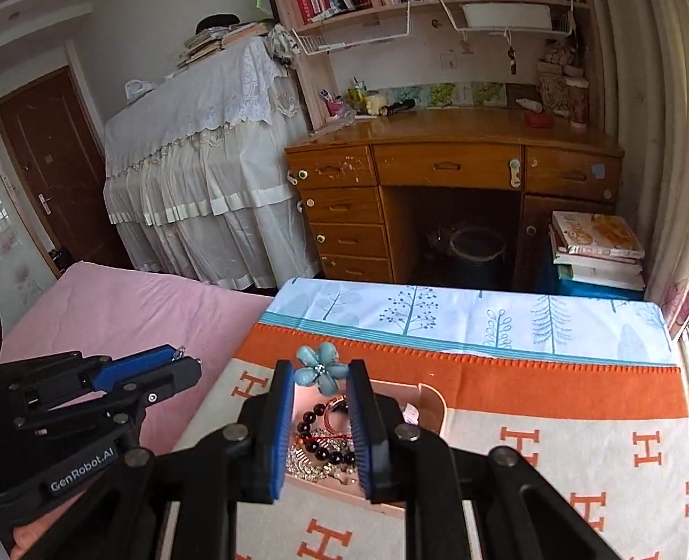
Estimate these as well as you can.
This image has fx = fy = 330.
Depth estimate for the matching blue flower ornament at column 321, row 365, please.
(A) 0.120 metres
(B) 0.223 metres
A
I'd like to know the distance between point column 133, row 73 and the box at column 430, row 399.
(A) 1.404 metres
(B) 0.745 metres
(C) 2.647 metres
C
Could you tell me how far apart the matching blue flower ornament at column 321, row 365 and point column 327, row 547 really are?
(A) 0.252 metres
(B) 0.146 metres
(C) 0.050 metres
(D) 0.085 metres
A
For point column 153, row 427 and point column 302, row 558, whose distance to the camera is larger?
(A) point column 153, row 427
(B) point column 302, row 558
A
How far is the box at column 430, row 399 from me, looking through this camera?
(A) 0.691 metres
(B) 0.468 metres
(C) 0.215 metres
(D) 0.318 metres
D
